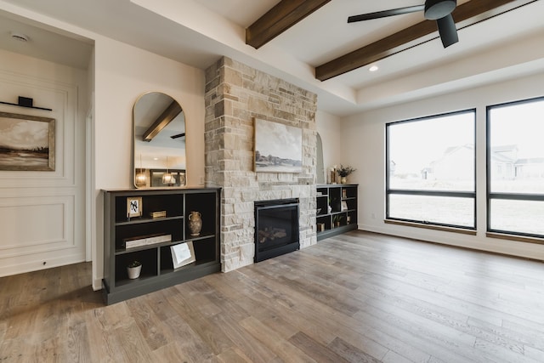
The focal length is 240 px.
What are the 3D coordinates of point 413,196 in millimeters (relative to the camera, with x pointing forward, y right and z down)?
(5023, 2976, 322)

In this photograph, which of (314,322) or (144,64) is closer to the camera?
(314,322)

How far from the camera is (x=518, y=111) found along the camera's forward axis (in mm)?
3896

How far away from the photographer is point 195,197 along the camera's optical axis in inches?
133

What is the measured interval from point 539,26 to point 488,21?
0.73m

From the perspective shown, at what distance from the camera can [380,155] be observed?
5387 mm

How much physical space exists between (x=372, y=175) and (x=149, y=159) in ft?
15.2

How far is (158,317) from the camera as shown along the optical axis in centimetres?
216

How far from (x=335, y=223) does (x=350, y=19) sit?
3953mm

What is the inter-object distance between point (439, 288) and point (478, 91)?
11.7 feet

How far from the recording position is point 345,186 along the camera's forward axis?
18.2 feet

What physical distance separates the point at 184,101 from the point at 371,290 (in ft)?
11.0

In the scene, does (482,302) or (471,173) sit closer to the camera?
(482,302)

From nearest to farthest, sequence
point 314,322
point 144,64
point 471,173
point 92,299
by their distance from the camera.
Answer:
point 314,322 → point 92,299 → point 144,64 → point 471,173

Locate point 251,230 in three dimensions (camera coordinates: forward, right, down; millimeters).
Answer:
(3471, -303, 716)

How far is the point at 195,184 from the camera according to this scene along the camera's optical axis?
341cm

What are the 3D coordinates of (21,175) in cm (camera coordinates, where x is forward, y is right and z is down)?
(311, -326, -8)

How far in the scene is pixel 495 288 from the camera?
268cm

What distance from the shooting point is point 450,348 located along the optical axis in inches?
69.1

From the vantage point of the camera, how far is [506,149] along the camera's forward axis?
13.0ft

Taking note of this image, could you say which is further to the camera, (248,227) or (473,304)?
(248,227)

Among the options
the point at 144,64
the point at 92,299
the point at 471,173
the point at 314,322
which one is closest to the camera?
the point at 314,322

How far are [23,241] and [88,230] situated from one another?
680mm
